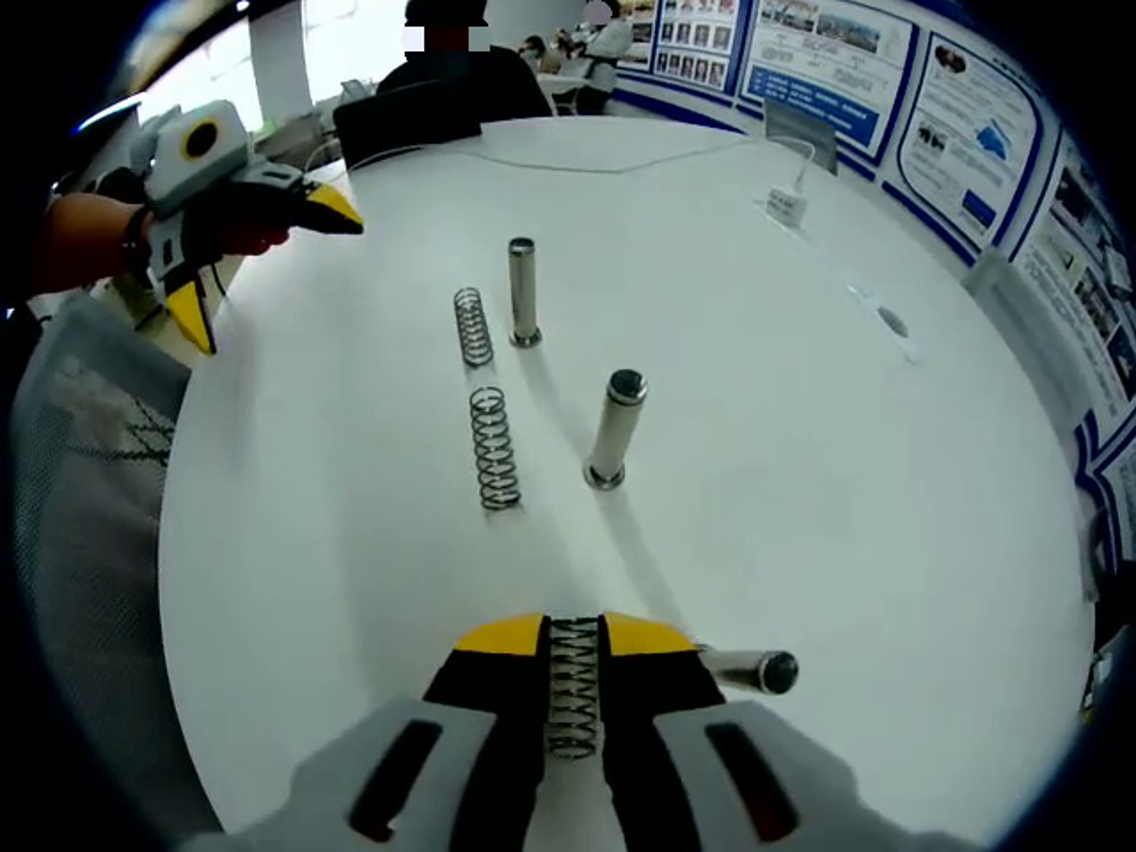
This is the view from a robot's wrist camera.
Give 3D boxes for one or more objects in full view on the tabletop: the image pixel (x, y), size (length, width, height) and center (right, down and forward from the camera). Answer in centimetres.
- silver metal pin: [604, 467]; [1.3, 1.2, 5.8]; [1.5, 0.6, 12.7] cm

